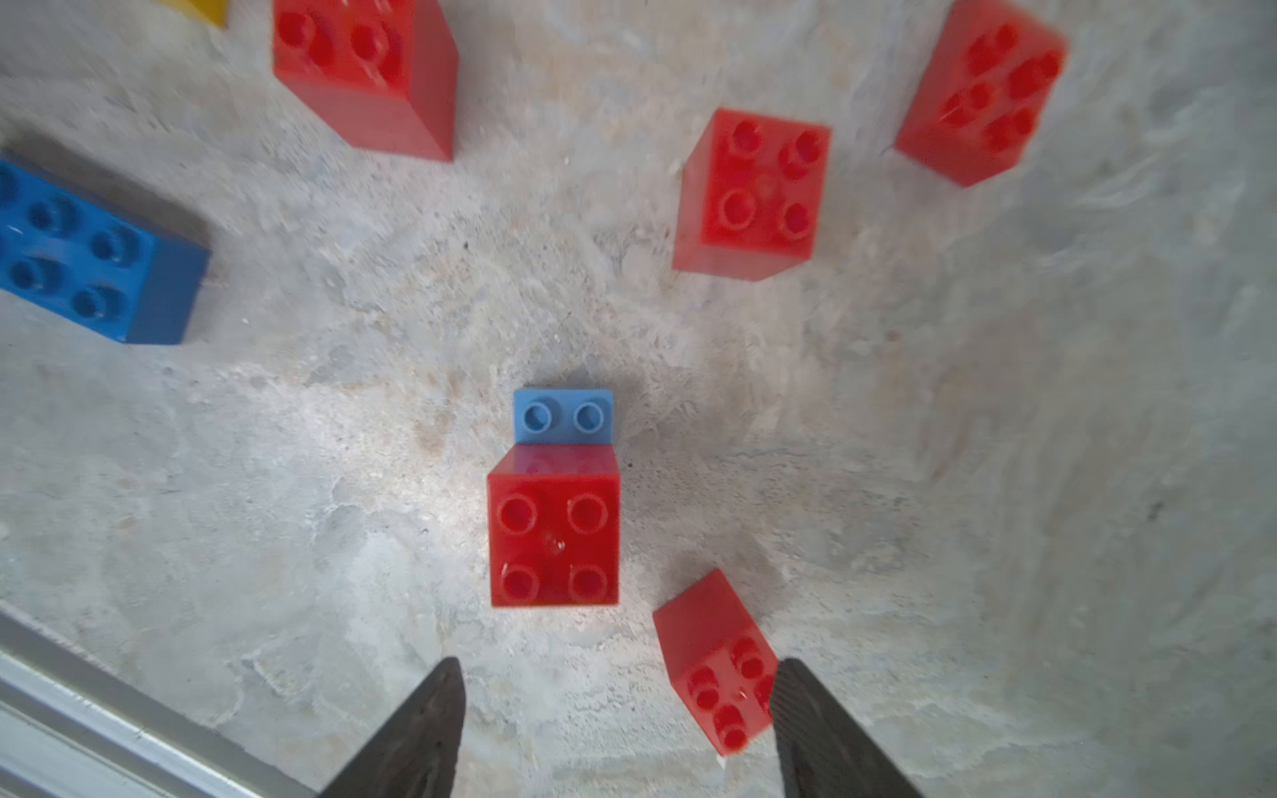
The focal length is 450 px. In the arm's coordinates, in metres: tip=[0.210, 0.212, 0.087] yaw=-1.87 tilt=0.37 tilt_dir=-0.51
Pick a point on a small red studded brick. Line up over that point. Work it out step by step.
Small red studded brick: pixel (553, 540)
Where the gripper would land: (607, 542)
Gap right in the picture ≈ -0.016 m
Gap up in the picture ≈ 0.023 m
Picture right, in the arm's axes = (cos(yaw), sin(yaw)) = (cos(-1.87), sin(-1.87)) = (-0.295, -0.956)
Picture up, in the arm's axes = (-sin(yaw), cos(yaw)) = (0.956, -0.295)
Move = gap right × picture right + gap up × picture up = -0.016 × (-0.295, -0.956) + 0.023 × (0.956, -0.295) = (0.027, 0.009) m
New position = tip + move = (0.210, 0.212) + (0.027, 0.009) = (0.237, 0.221) m
Length of the move = √(0.027² + 0.009²) = 0.028 m
Lined up before moving (within 0.02 m)? 0.028 ≥ 0.02, so no
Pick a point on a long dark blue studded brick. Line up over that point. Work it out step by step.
Long dark blue studded brick: pixel (91, 255)
Where the gripper would land: (607, 542)
Gap right in the picture ≈ -0.143 m
Gap up in the picture ≈ 0.090 m
Picture right, in the arm's axes = (cos(yaw), sin(yaw)) = (cos(-1.87), sin(-1.87)) = (-0.295, -0.956)
Picture up, in the arm's axes = (-sin(yaw), cos(yaw)) = (0.956, -0.295)
Move = gap right × picture right + gap up × picture up = -0.143 × (-0.295, -0.956) + 0.090 × (0.956, -0.295) = (0.128, 0.110) m
New position = tip + move = (0.210, 0.212) + (0.128, 0.110) = (0.338, 0.322) m
Length of the move = √(0.128² + 0.110²) = 0.169 m
Lined up before moving (within 0.02 m)? 0.169 ≥ 0.02, so no
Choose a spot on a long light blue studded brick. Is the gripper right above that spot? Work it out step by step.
Long light blue studded brick: pixel (564, 415)
Where the gripper would land: (607, 542)
Gap right in the picture ≈ -0.014 m
Gap up in the picture ≈ 0.047 m
Picture right, in the arm's axes = (cos(yaw), sin(yaw)) = (cos(-1.87), sin(-1.87)) = (-0.295, -0.956)
Picture up, in the arm's axes = (-sin(yaw), cos(yaw)) = (0.956, -0.295)
Move = gap right × picture right + gap up × picture up = -0.014 × (-0.295, -0.956) + 0.047 × (0.956, -0.295) = (0.049, 0.000) m
New position = tip + move = (0.210, 0.212) + (0.049, 0.000) = (0.259, 0.212) m
Length of the move = √(0.049² + 0.000²) = 0.049 m
Lined up (within 0.02 m)? 0.049 ≥ 0.02, so no
